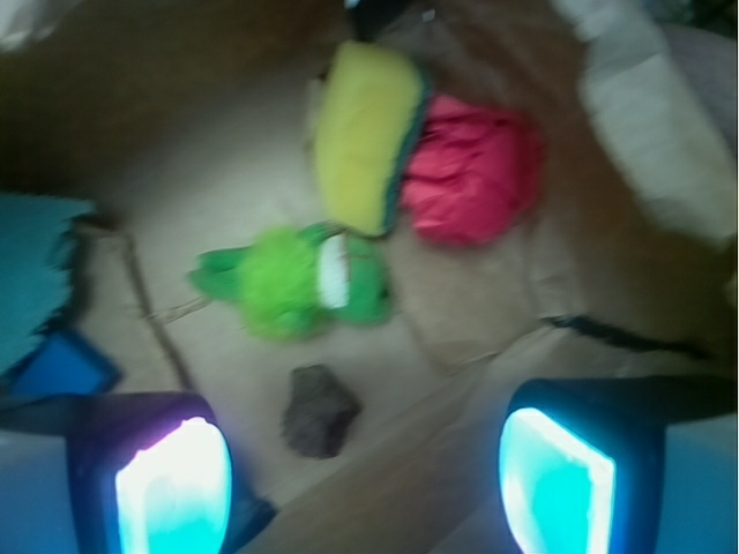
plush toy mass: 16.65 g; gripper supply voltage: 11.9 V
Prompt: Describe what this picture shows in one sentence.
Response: A blurry wrist-camera view of a brown papery surface with a fuzzy toy, a sponge, a crumpled ball and a dark rock-like lump on it, with two glowing gripper fingers at the bottom edge.

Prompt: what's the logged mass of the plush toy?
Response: 16.65 g

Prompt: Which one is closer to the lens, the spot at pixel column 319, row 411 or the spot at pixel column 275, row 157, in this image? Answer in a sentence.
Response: Out of the spot at pixel column 319, row 411 and the spot at pixel column 275, row 157, closest to the camera is the spot at pixel column 319, row 411.

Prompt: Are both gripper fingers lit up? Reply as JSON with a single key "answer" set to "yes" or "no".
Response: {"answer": "yes"}

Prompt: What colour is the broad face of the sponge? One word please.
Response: Yellow

